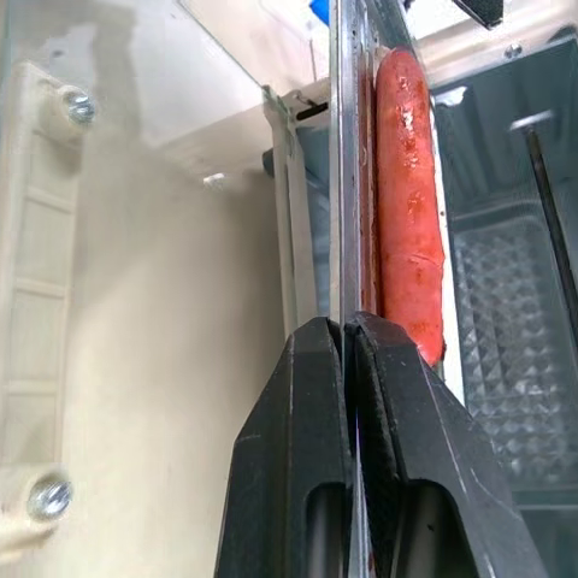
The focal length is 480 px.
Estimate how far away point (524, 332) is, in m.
0.343
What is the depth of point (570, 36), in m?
0.211
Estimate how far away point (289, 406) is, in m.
0.066
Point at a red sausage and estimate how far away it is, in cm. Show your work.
Position in the image: (411, 255)
Endpoints: (377, 209), (436, 205)
Span in pixels = sqrt((436 - 377)^2 + (209 - 205)^2) = 59 px
True span ≈ 1.5 cm
Distance from the camera = focal length * true span / span in pixels = 480 * 1.5 / 59 = 12.2 cm
